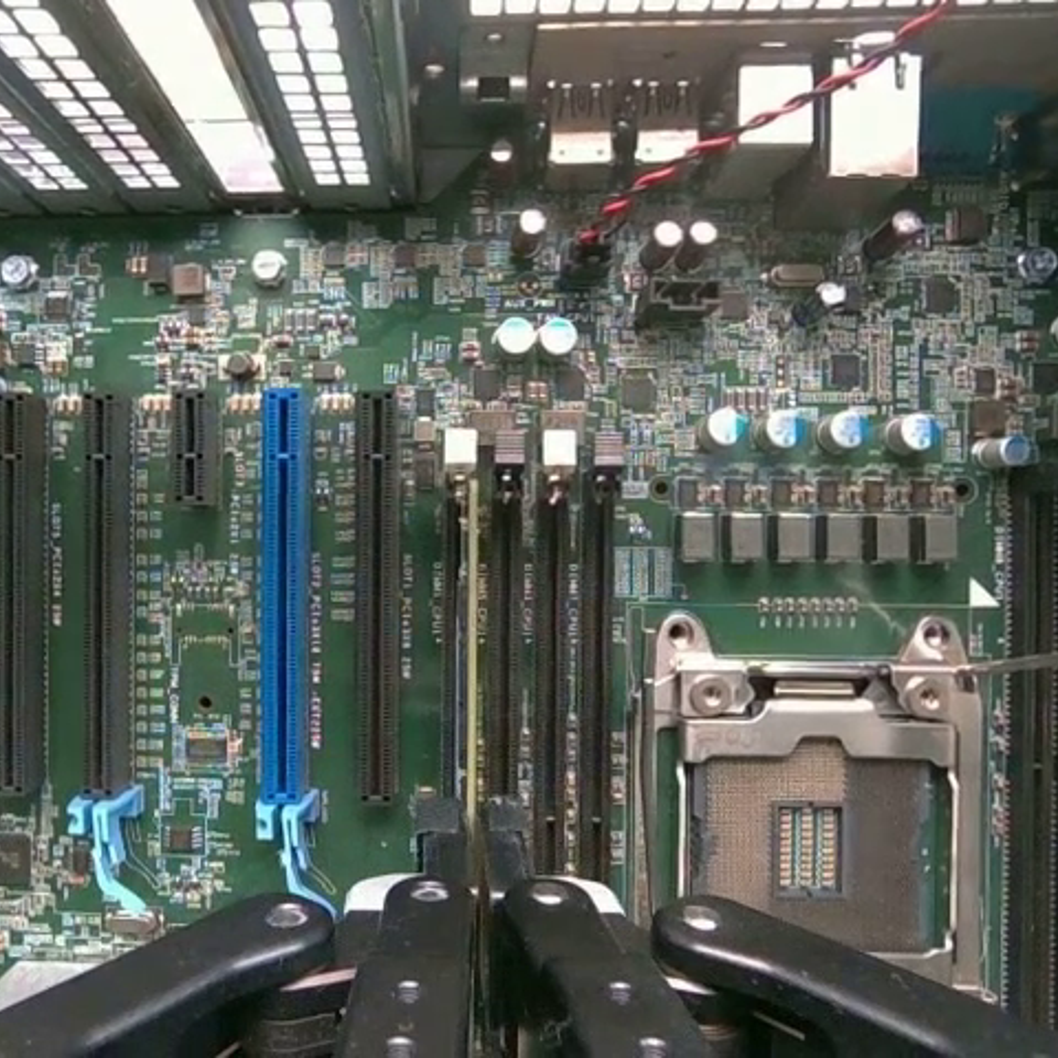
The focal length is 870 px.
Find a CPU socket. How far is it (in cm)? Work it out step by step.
Pixel: (803, 816)
Edge pixels: (641, 797), (981, 803)
Apparent size = sqrt((981 - 641)^2 + (803 - 797)^2) = 340 px
True size ≈ 7.5 cm
Distance = focal length * true size / apparent size = 870 * 7.5 / 340 = 19.2 cm
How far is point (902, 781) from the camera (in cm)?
18.8
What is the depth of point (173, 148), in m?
0.17
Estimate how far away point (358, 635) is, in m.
0.19
